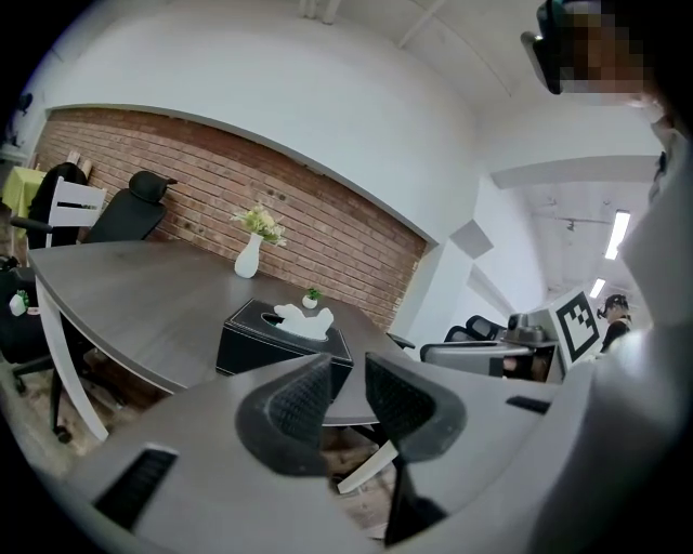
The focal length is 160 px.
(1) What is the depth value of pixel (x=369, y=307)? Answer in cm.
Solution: 115.4 cm.
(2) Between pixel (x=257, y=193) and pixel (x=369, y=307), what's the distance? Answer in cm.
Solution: 102.7 cm.
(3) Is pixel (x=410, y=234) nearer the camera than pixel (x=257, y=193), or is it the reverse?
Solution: Pixel (x=257, y=193).
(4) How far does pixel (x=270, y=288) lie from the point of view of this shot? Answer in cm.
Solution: 70.1 cm.
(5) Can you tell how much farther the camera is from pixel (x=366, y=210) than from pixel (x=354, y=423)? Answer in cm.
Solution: 78.7 cm.
